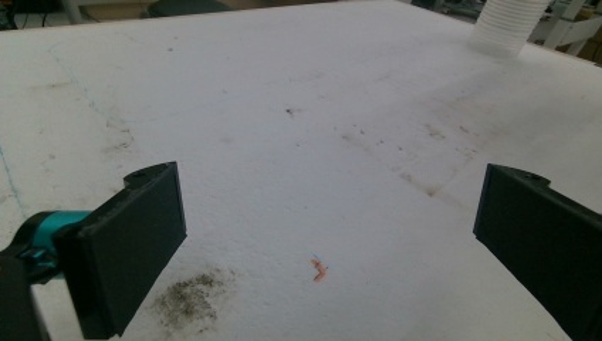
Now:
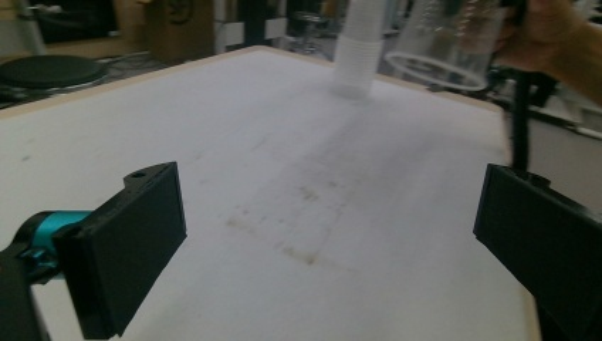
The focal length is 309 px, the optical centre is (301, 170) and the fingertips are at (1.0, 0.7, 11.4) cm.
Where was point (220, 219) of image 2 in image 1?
[335, 131]
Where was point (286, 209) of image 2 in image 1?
[407, 139]
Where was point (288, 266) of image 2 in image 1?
[405, 190]
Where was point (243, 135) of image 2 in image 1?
[366, 67]
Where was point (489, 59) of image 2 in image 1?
out of view
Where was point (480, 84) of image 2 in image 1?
out of view
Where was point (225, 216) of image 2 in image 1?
[340, 130]
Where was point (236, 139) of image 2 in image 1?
[358, 69]
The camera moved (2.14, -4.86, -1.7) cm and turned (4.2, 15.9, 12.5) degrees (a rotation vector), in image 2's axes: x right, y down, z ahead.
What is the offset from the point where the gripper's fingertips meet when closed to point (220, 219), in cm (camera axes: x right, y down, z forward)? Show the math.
Match in image 1: (335, 131)
Lens distortion: small
Without the rotation = (335, 131) rotated by (-4.2, -15.9, -12.5) degrees = (242, 156)
Parallax in y = 156 − 219 = -63 px
Pixels from centre = 156 − 170 = -14 px
Depth = (focal length × move down − pixels from centre × move ahead) ÷ parallax = (309 × (-4.86) − (-14) × (-1.7)) ÷ (-63) = (-1501.74 − 23.8) ÷ (-63) = -1525.54 ÷ (-63) = 24.2 cm
Right of the camera = (x − centre x) × depth ÷ focal length = (220 − 301) × 24.2 ÷ 309 = -6.3 cm
Down from the camera = (y − centre y) × depth ÷ focal length = (219 − 170) × 24.2 ÷ 309 = 3.8 cm
From the fingertips = (right, down, depth) − fingertips = (-6.3, 3.8, 24.2) − (1.0, 0.7, 11.4) = (-7.3, 3.1, 12.8) cm
Between the fingers? no
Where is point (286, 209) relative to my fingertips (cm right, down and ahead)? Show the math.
Match in image 1: (407, 139)
Lens distortion: small
Without the rotation = (407, 139) rotated by (-4.2, -15.9, -12.5) degrees = (311, 151)
Parallax in y = 151 − 209 = -58 px
Pixels from centre = 151 − 170 = -19 px
Depth = (focal length × move down − pixels from centre × move ahead) ÷ parallax = (309 × (-4.86) − (-19) × (-1.7)) ÷ (-58) = (-1501.74 − 32.3) ÷ (-58) = -1534.04 ÷ (-58) = 26.4 cm
Right of the camera = (x − centre x) × depth ÷ focal length = (286 − 301) × 26.4 ÷ 309 = -1.3 cm
Down from the camera = (y − centre y) × depth ÷ focal length = (209 − 170) × 26.4 ÷ 309 = 3.3 cm
From the fingertips = (right, down, depth) − fingertips = (-1.3, 3.3, 26.4) − (1.0, 0.7, 11.4) = (-2.3, 2.6, 15.0) cm
Between the fingers? no
